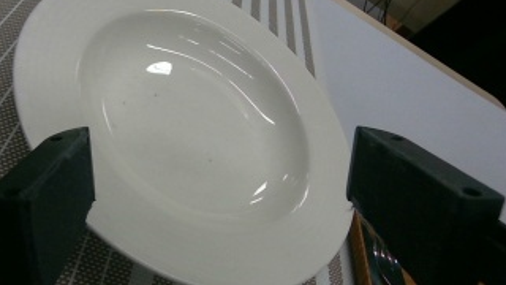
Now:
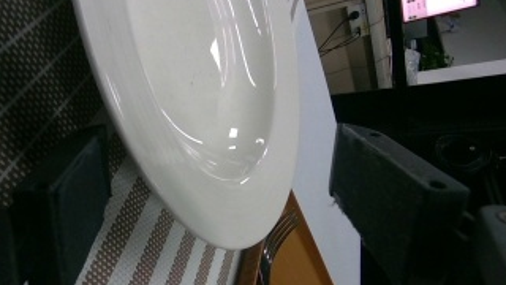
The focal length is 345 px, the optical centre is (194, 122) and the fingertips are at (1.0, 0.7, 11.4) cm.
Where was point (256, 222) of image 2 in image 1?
[319, 245]
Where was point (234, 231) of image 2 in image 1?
[291, 269]
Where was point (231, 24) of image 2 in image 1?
[224, 82]
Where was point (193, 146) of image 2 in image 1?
[220, 221]
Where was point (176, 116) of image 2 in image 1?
[197, 202]
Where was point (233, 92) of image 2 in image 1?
[256, 141]
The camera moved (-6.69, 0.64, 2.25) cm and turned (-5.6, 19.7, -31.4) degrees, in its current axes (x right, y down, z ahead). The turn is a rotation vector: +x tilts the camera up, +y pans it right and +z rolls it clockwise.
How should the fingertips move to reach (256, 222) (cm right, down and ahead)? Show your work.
Same point in image 1: (319, 245)
Lens distortion: small
Without the rotation = (319, 245) rotated by (5.6, -19.7, 31.4) degrees = (132, 219)
Parallax in x = 132 − 256 = -124 px
Pixels from centre = 132 − 194 = -62 px
Depth = (focal length × move right − pixels from centre × move ahead) ÷ parallax = (345 × (-6.69) − (-62) × 2.25) ÷ (-124) = (-2308.05 − (-139.5)) ÷ (-124) = -2168.55 ÷ (-124) = 17.5 cm
Right of the camera = (x − centre x) × depth ÷ focal length = (256 − 194) × 17.5 ÷ 345 = 3.1 cm
Down from the camera = (y − centre y) × depth ÷ focal length = (222 − 122) × 17.5 ÷ 345 = 5.1 cm
Offset = (right, down, depth) − fingertips = (3.1, 5.1, 17.5) − (1.0, 0.7, 11.4) = (2.1, 4.4, 6.1) cm
If I closed now, would that point be between the fingertips? no
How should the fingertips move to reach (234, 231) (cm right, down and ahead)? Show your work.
Same point in image 1: (291, 269)
Lens distortion: small
Without the rotation = (291, 269) rotated by (5.6, -19.7, 31.4) degrees = (96, 228)
Parallax in x = 96 − 234 = -138 px
Pixels from centre = 96 − 194 = -98 px
Depth = (focal length × move right − pixels from centre × move ahead) ÷ parallax = (345 × (-6.69) − (-98) × 2.25) ÷ (-138) = (-2308.05 − (-220.5)) ÷ (-138) = -2087.55 ÷ (-138) = 15.1 cm
Right of the camera = (x − centre x) × depth ÷ focal length = (234 − 194) × 15.1 ÷ 345 = 1.8 cm
Down from the camera = (y − centre y) × depth ÷ focal length = (231 − 122) × 15.1 ÷ 345 = 4.8 cm
Offset = (right, down, depth) − fingertips = (1.8, 4.8, 15.1) − (1.0, 0.7, 11.4) = (0.8, 4.1, 3.7) cm
If I closed now, would that point be between the fingertips? no
